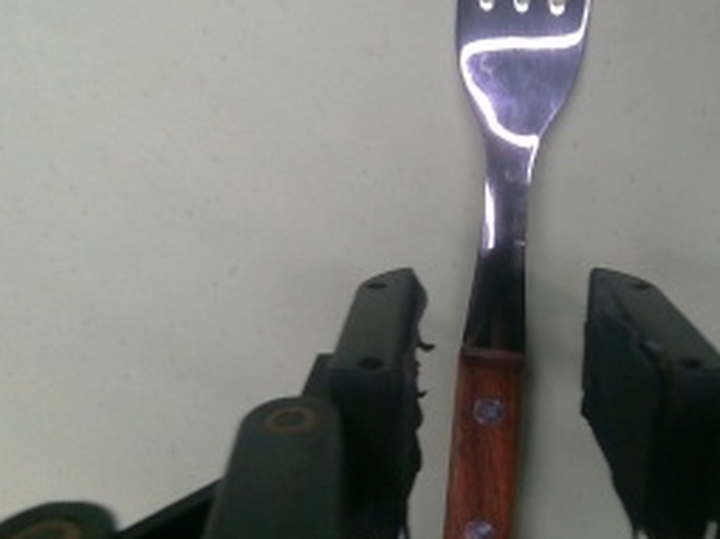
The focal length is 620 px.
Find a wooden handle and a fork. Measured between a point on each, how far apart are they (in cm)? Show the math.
Wooden handle: at (481, 503), depth ≈ 12.9 cm
Fork: at (520, 35), depth ≈ 11.7 cm
Difference in the image plane ≈ 9.4 cm
Depth difference = 12.9 − 11.7 = 1.2 cm
Distance = √(difference in the image plane² + depth difference²) = √(9.4² + 1.2²) = 9.5 cm
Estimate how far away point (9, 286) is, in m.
0.14
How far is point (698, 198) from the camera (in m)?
0.12
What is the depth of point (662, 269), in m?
0.12
